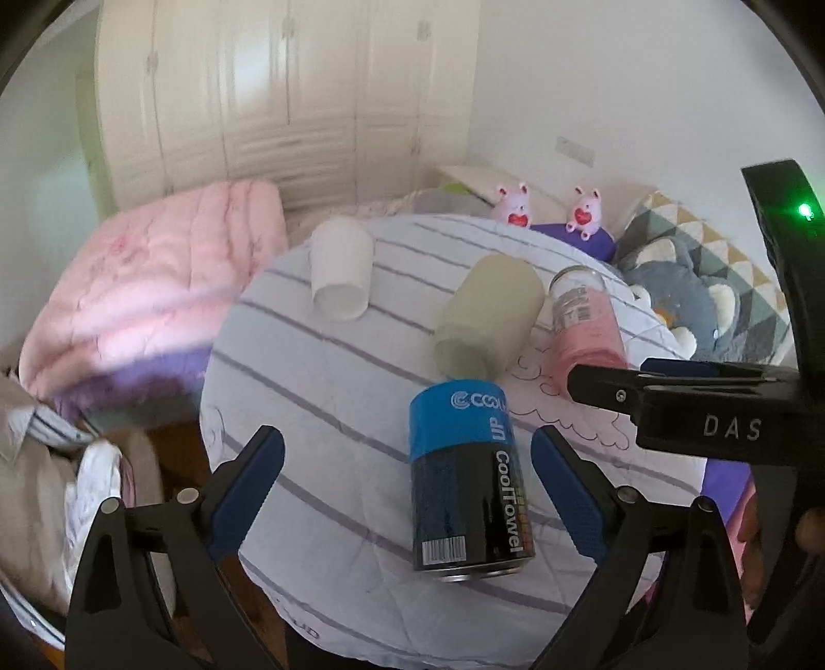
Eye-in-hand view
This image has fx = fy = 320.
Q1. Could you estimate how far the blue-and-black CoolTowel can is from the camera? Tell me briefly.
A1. Roughly 0.142 meters.

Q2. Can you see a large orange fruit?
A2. No

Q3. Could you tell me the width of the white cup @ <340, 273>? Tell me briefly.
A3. Something like 0.061 meters.

